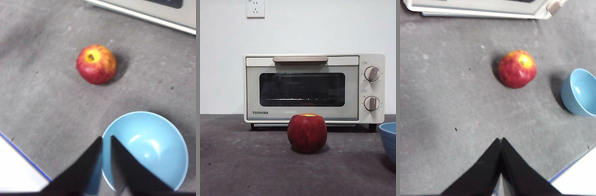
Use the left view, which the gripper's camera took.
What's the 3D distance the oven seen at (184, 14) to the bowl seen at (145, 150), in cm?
23.8

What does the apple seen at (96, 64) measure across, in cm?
7.6

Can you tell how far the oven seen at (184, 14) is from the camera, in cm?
31.3

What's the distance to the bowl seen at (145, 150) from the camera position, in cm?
30.2

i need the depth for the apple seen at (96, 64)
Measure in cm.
32.1

